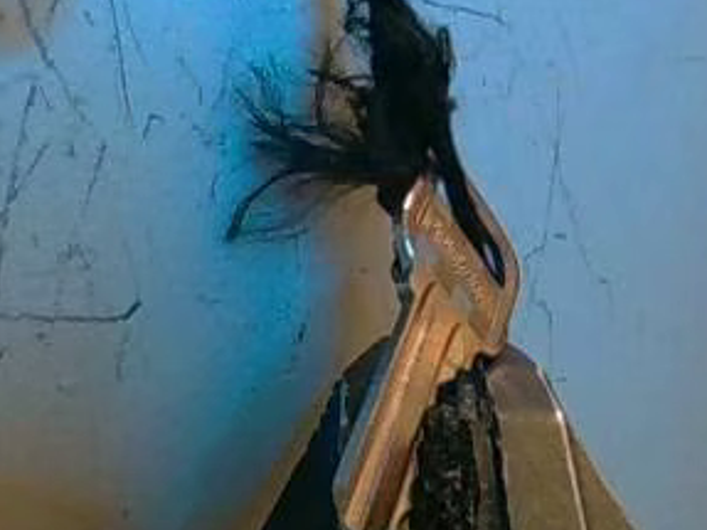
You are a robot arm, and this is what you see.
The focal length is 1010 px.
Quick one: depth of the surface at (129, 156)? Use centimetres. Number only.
8.9
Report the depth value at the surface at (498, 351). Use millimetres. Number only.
93
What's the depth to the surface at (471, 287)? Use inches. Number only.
3.6
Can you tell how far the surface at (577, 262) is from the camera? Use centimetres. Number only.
18.6
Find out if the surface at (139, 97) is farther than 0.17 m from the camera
No
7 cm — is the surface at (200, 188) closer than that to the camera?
No
